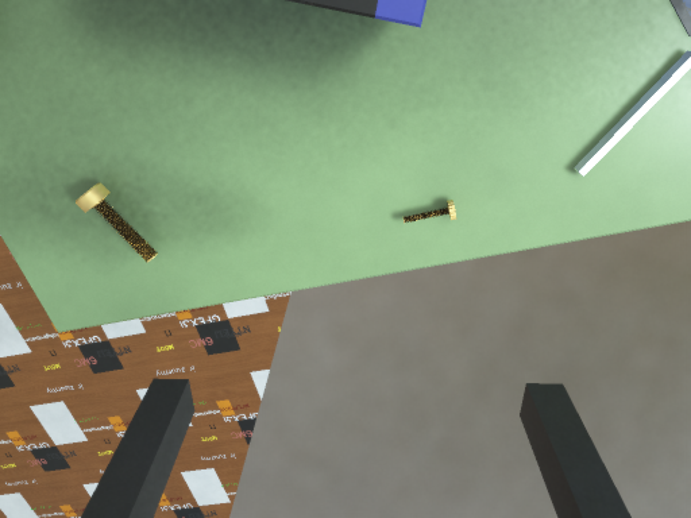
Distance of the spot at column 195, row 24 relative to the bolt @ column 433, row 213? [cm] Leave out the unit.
13.5
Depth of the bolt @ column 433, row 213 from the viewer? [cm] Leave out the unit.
24.7
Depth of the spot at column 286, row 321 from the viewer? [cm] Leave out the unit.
78.2
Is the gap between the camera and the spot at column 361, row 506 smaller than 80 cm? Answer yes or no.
Yes.
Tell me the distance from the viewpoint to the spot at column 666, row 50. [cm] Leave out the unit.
21.4
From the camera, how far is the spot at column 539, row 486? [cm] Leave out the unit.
44.9
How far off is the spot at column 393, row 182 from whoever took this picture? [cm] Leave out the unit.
24.7
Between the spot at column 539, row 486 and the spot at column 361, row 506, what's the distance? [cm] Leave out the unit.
15.9
